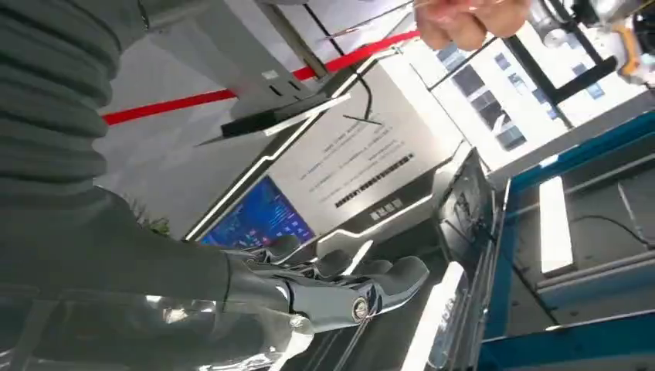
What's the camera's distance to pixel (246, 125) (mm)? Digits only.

1026

